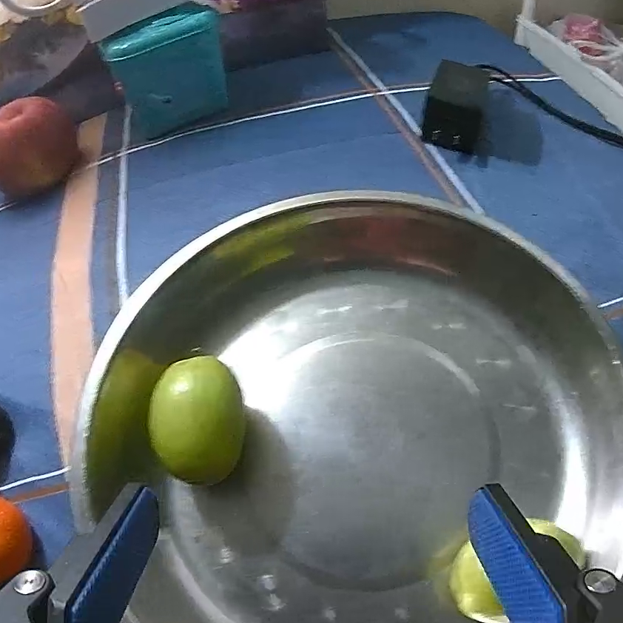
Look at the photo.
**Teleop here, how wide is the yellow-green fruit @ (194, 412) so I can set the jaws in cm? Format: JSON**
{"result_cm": 3.8}

